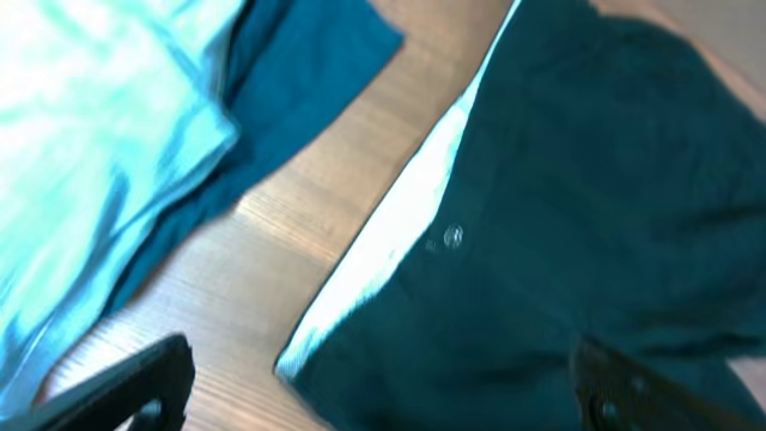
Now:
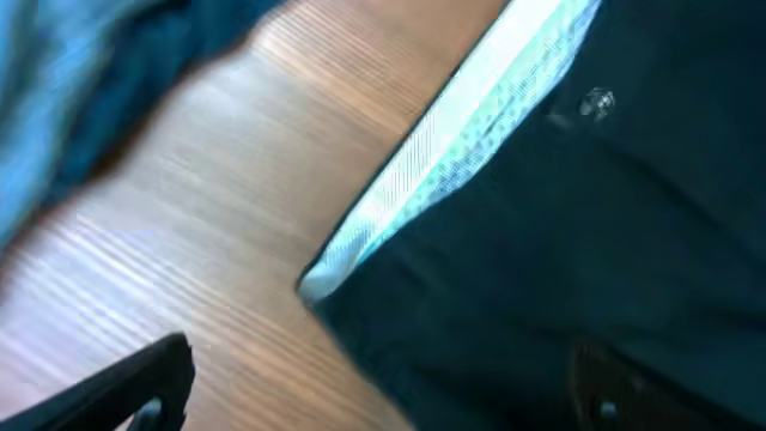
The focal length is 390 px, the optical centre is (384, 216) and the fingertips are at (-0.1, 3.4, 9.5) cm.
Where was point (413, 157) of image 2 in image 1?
[342, 276]
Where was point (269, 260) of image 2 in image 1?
[252, 353]
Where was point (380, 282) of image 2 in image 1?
[327, 361]
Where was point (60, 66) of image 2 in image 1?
[129, 232]
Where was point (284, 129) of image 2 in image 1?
[256, 265]
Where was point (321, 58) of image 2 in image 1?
[279, 218]
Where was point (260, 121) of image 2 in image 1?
[240, 260]
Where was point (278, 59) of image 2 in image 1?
[251, 221]
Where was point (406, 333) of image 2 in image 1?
[346, 392]
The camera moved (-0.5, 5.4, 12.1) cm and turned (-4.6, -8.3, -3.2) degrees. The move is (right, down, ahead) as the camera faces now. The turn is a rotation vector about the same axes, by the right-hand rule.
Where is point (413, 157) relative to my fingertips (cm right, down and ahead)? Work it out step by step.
Match in image 1: (342, 276)
Lens distortion: small
With the camera's turn undone = (342, 276) rotated by (4.6, 8.3, 3.2) degrees = (396, 243)
Shift in y = 243 - 157 = 86 px
Pixels from centre = 243 - 216 = 27 px
Depth = (focal length * move down - pixels from centre * move ahead) / shift = (390 * 5.4 - 27 * 12.1) / 86 = (2106 - 326.7) / 86 = 1779.3 / 86 = 20.7 cm
Right of the camera = (x - centre x) * depth / focal length = (413 - 384) * 20.7 / 390 = 1.5 cm
Down from the camera = (y - centre y) * depth / focal length = (157 - 216) * 20.7 / 390 = -3.1 cm
From the fingertips = (right, down, depth) - fingertips = (1.5, -3.1, 20.7) - (-0.1, 3.4, 9.5) = (1.6, -6.5, 11.2) cm
If I closed now, would that point be between the fingertips? no
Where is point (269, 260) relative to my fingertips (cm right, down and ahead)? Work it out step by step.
Match in image 1: (252, 353)
Lens distortion: small
With the camera's turn undone = (252, 353) rotated by (4.6, 8.3, 3.2) degrees = (309, 309)
Shift in y = 309 - 260 = 49 px
Pixels from centre = 309 - 216 = 93 px
Depth = (focal length * move down - pixels from centre * move ahead) / shift = (390 * 5.4 - 93 * 12.1) / 49 = (2106 - 1125.3) / 49 = 980.7 / 49 = 20.0 cm
Right of the camera = (x - centre x) * depth / focal length = (269 - 384) * 20.0 / 390 = -5.9 cm
Down from the camera = (y - centre y) * depth / focal length = (260 - 216) * 20.0 / 390 = 2.3 cm
From the fingertips = (right, down, depth) - fingertips = (-5.9, 2.3, 20.0) - (-0.1, 3.4, 9.5) = (-5.8, -1.1, 10.5) cm
If I closed now, would that point be between the fingertips? no
